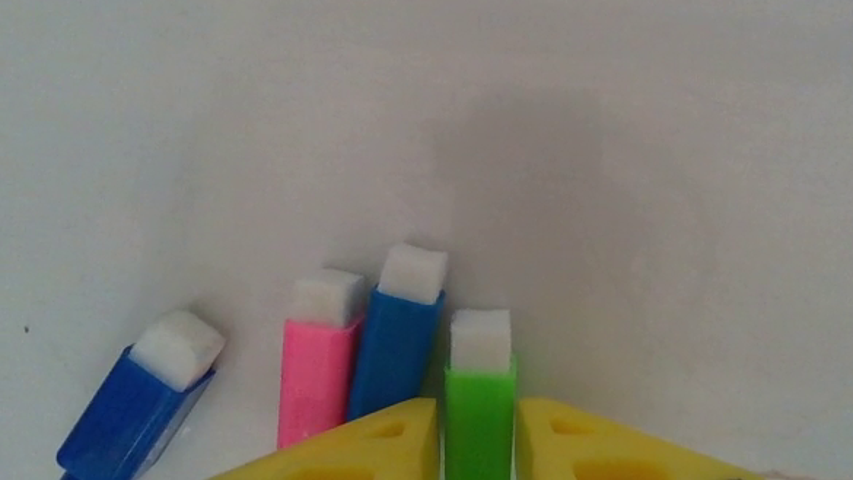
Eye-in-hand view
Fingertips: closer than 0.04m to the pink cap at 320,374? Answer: Yes.
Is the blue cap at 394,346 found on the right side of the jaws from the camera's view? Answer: No.
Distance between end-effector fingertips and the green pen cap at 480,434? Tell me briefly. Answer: The Euclidean distance from the gripper fingertips to the green pen cap at 480,434 is 0.006m.
